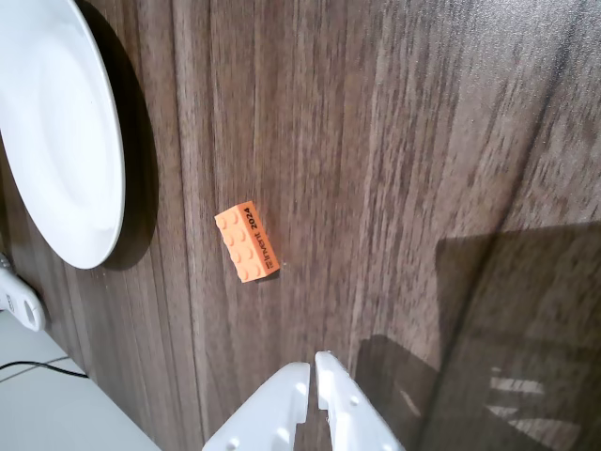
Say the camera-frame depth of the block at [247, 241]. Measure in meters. ~0.152 meters.
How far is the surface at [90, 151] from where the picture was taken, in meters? ~0.230 meters.
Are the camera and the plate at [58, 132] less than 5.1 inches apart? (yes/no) No.
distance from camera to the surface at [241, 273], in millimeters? ~157 millimeters.
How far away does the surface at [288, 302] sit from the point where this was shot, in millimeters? ~160 millimeters.
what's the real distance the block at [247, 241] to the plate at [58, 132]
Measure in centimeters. ~19.8 centimeters.
